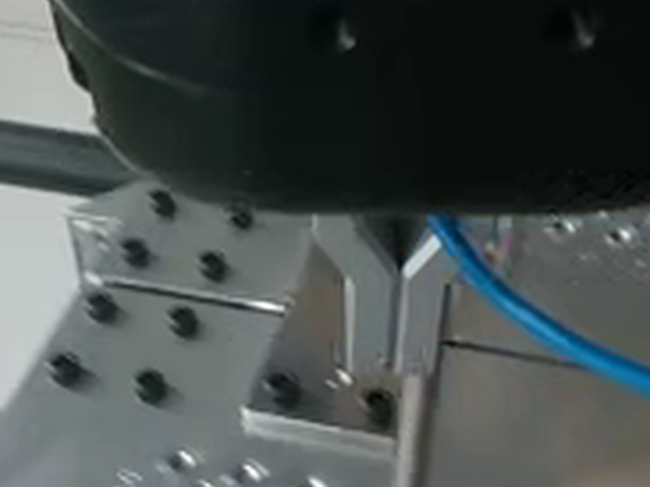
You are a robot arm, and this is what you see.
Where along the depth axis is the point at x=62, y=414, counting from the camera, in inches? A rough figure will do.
13 in
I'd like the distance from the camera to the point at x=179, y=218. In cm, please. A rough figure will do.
41 cm
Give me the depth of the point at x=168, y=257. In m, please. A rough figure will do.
0.39 m
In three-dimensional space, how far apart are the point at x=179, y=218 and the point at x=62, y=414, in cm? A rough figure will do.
10 cm
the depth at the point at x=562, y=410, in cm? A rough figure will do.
34 cm
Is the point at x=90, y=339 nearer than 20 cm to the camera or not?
no
